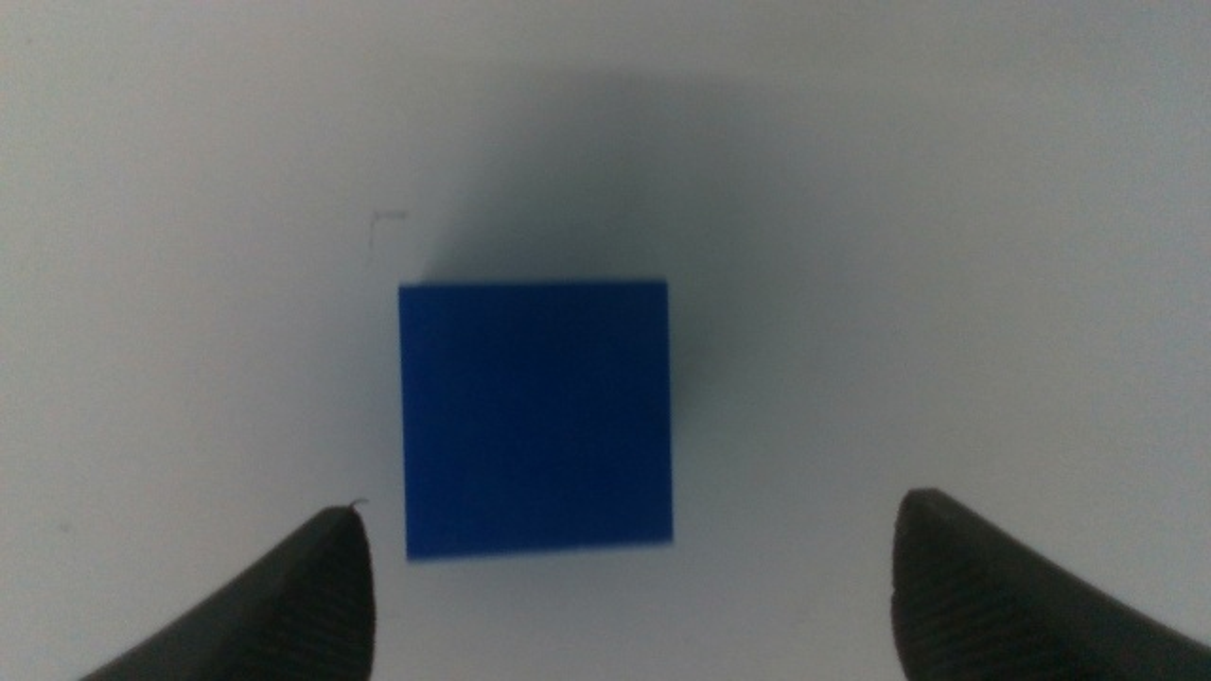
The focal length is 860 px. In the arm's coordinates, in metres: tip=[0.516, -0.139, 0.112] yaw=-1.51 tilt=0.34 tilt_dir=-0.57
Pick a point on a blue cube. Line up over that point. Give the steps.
Blue cube: pixel (536, 358)
Where the gripper would land: (562, 462)
Offset right in the image ≈ -0.005 m
Offset up in the image ≈ 0.022 m
Image right, in the arm's axes = (cos(yaw), sin(yaw)) = (cos(-1.51), sin(-1.51)) = (0.061, -0.998)
Image up, in the arm's axes = (-sin(yaw), cos(yaw)) = (0.998, 0.061)
Move = offset right × image right + offset up × image up = -0.005 × (0.061, -0.998) + 0.022 × (0.998, 0.061) = (0.022, 0.006) m
Goal = tip + move = (0.516, -0.139) + (0.022, 0.006) = (0.538, -0.133) m
Distance to move = √(0.022² + 0.006²) = 0.023 m
Lined up before moving (within 0.02 m)? 0.023 ≥ 0.02, so no
